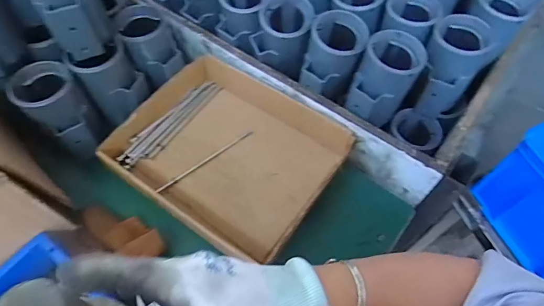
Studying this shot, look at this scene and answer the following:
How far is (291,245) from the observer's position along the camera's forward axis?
0.52 m

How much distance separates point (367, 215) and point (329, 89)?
0.680 ft

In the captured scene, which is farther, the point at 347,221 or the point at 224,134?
the point at 224,134

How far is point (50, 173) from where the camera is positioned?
21.63 inches

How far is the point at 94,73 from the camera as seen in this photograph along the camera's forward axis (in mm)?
530

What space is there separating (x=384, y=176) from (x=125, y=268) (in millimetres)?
443

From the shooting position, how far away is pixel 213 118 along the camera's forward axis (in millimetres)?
597

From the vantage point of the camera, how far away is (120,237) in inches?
19.33

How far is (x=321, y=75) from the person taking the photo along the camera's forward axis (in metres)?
0.55

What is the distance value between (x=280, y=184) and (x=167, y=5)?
15.02 inches

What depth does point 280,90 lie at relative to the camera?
1.903ft

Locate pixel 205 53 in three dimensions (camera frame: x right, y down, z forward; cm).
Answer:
(-11.8, -17.6, 64.2)

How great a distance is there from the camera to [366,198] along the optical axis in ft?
1.72

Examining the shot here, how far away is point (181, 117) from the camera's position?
60.0 centimetres

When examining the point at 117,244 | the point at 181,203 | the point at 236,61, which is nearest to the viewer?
the point at 117,244

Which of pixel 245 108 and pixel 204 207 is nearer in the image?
pixel 204 207

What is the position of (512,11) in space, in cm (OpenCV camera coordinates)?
(36.5, -21.4, 55.2)

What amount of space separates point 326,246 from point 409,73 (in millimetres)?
259

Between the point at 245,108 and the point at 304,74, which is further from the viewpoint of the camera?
the point at 245,108

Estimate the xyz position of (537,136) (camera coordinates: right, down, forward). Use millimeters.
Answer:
(534, -33, 730)

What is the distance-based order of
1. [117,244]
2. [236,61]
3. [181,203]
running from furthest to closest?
[236,61], [181,203], [117,244]

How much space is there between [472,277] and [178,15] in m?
0.59

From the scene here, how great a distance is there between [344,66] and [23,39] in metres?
0.46
